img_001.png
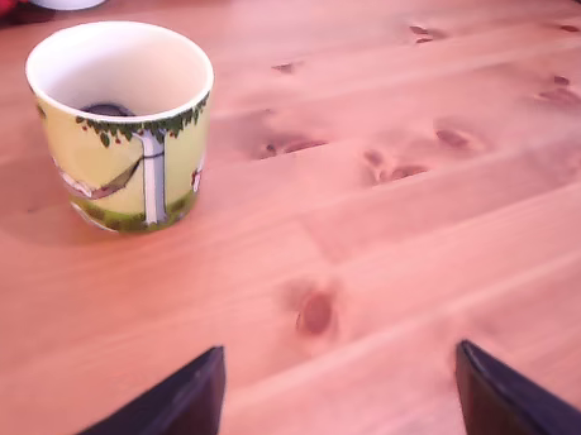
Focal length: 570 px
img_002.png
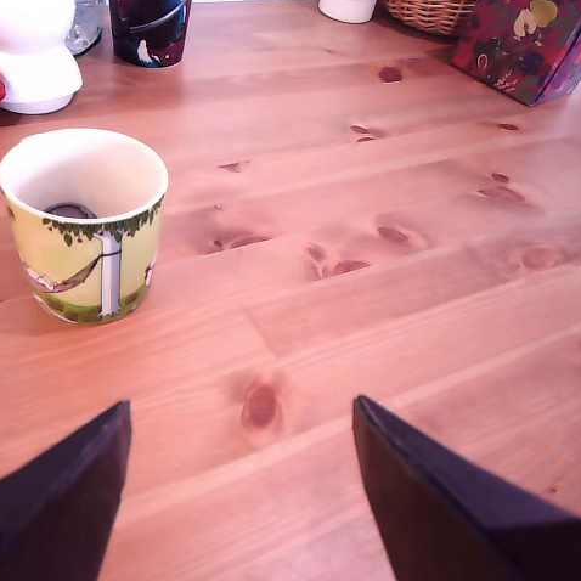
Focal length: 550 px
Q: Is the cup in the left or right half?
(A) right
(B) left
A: B
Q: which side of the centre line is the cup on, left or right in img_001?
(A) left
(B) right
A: A
